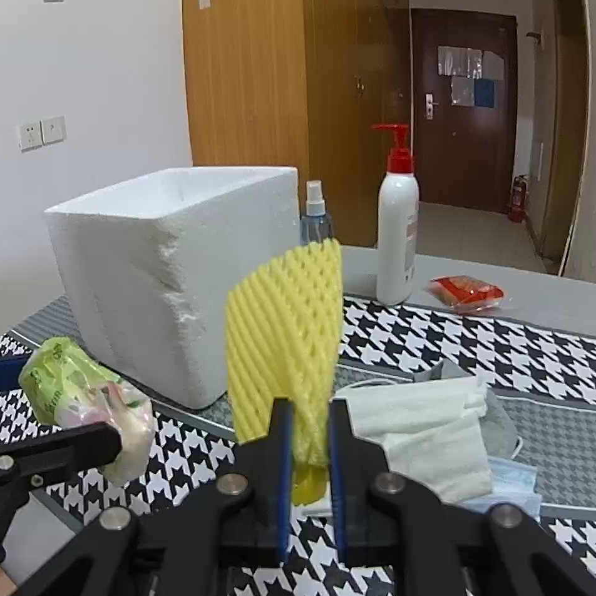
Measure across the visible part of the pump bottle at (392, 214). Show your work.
True size ≈ 4.5 cm
Edge pixels: (376, 214), (418, 214)
Apparent size = 418 - 376 = 42 px
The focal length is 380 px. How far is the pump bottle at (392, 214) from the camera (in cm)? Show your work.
Distance = focal length * true size / apparent size = 380 * 4.5 / 42 = 40.7 cm
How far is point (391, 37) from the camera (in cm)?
232.7
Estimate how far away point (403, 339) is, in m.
0.373
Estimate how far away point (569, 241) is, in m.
1.729
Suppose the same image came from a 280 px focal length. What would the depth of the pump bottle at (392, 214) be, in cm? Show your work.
Distance = focal length * true size / apparent size = 280 * 4.5 / 42 = 30.0 cm
